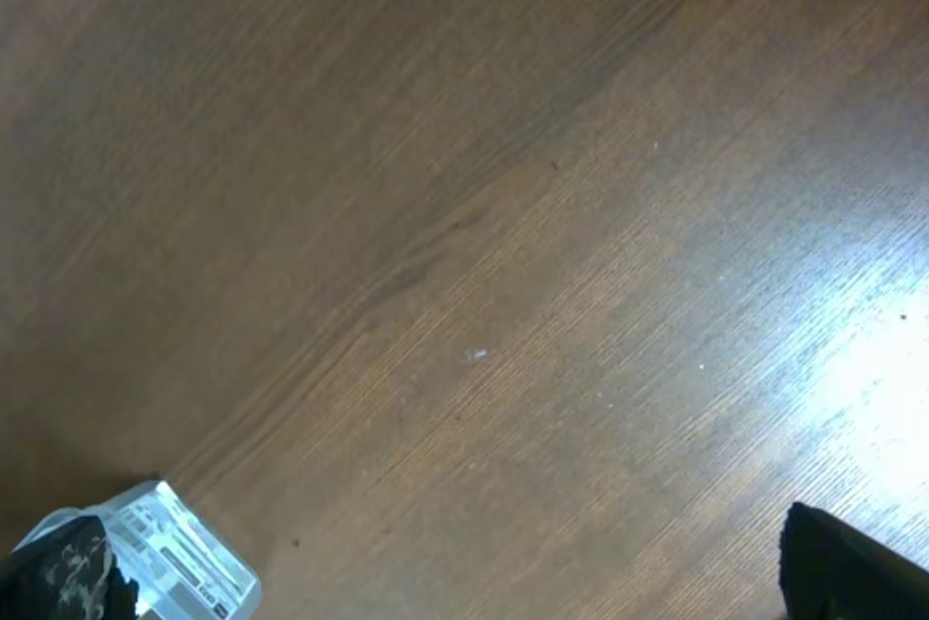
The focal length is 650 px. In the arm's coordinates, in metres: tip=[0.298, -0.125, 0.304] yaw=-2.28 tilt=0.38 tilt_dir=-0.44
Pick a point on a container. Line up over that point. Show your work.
Container: at (198, 585)
Where the gripper would land: (478, 341)
Offset right in the image: about -0.162 m
Offset up in the image: about -0.142 m
Image right, in the arm's axes = (cos(yaw), sin(yaw)) = (cos(-2.28), sin(-2.28)) = (-0.651, -0.759)
Image up, in the arm's axes = (-sin(yaw), cos(yaw)) = (0.759, -0.651)
Move = offset right * image right + offset up * image up = -0.162 * (-0.651, -0.759) + (-0.142) * (0.759, -0.651) = (-0.002, 0.215) m
Goal = tip + move = (0.298, -0.125) + (-0.002, 0.215) = (0.296, 0.090) m
Length of the move = sqrt((-0.002)^2 + 0.215^2) = 0.215 m
Already lined up (within 0.02 m)? 0.215 >= 0.02, so no
